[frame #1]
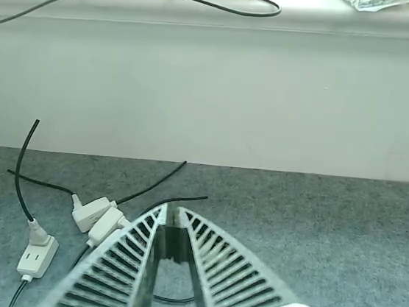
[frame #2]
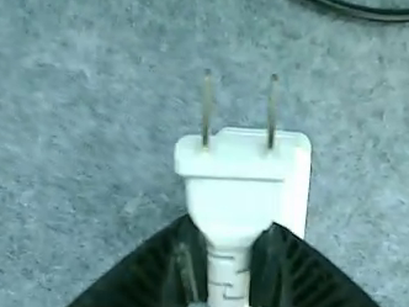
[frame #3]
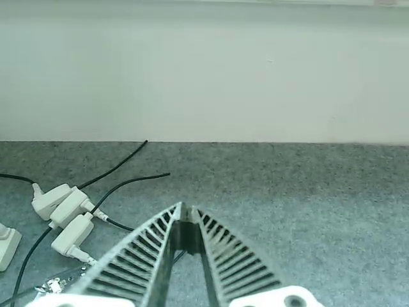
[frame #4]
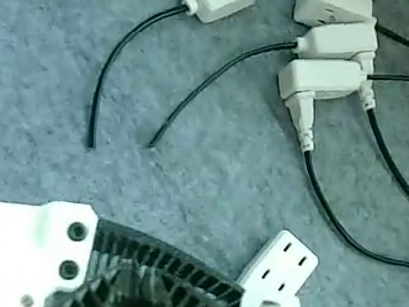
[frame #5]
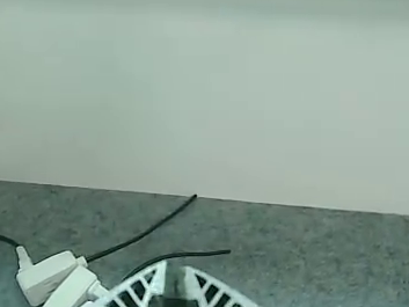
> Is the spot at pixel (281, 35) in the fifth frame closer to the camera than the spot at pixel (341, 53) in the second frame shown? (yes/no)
no
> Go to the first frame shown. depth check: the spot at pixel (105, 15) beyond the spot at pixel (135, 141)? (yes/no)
no
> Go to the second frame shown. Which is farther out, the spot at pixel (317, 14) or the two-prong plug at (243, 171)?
spot at pixel (317, 14)
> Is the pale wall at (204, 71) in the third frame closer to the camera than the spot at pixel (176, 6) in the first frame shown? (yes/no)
no
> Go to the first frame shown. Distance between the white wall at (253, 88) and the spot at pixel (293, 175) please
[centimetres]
16.6
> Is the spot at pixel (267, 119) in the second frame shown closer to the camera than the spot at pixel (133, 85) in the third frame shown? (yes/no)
yes
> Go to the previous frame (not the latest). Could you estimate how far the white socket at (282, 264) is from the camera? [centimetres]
32.1
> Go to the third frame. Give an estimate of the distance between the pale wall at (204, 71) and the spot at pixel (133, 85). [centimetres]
9.9
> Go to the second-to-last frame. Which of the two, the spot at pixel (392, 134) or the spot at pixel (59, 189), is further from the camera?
spot at pixel (392, 134)
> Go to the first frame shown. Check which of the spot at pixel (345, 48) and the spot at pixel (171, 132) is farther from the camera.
spot at pixel (171, 132)
